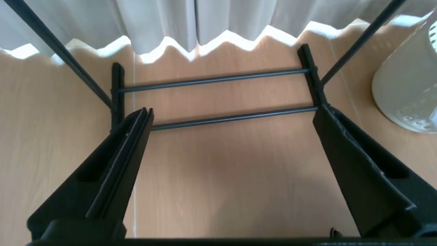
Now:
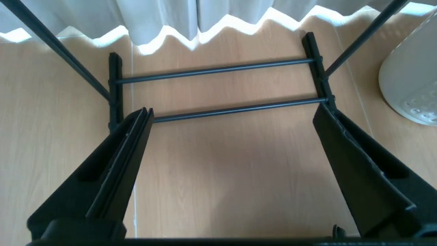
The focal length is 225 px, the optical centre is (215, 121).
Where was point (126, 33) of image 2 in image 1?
[129, 43]
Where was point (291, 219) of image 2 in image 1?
[290, 225]
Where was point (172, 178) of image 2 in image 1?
[172, 185]
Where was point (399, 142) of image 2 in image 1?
[393, 149]
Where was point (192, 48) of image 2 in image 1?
[191, 60]
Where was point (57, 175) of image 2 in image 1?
[58, 182]
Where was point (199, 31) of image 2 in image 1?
[198, 44]
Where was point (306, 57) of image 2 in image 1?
[302, 67]
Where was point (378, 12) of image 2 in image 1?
[369, 24]
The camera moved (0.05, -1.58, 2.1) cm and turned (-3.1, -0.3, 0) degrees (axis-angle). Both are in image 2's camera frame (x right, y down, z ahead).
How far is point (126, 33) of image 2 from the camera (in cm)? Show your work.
In image 1: (129, 43)
Lens distortion: small
Corrected for the turn = (129, 43) rotated by (3.1, 0.3, 0) degrees = (129, 29)
Parallax in y = 29 - 33 = -4 px, too small to triangulate
Estimated depth ≈ 91.9 cm
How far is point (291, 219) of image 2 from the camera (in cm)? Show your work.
In image 1: (290, 225)
Lens distortion: small
Corrected for the turn = (290, 225) rotated by (3.1, 0.3, 0) degrees = (290, 211)
Parallax in y = 211 - 219 = -8 px, too small to triangulate
Estimated depth ≈ 69.5 cm
